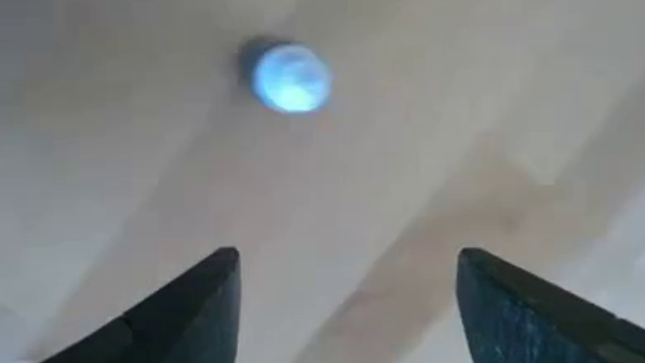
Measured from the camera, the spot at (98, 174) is 16.9 centimetres away.
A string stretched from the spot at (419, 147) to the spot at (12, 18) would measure 14.5 centimetres.
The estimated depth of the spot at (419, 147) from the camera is 21.2 centimetres.
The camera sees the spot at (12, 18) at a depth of 14.6 centimetres.
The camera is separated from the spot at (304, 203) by 20.1 centimetres.
